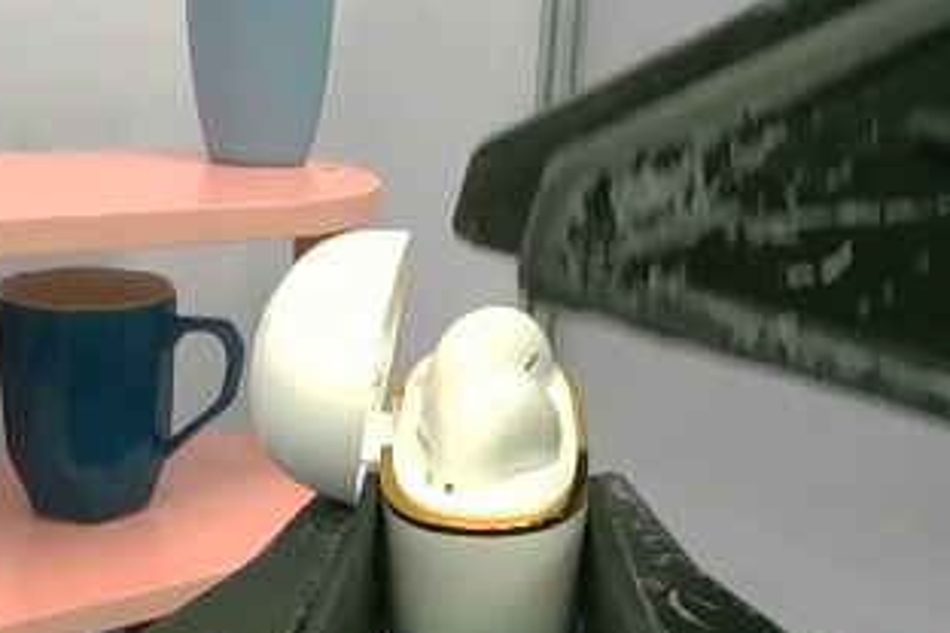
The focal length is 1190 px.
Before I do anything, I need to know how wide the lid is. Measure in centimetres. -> 1.5
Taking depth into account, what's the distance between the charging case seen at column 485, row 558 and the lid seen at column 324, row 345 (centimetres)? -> 2.7
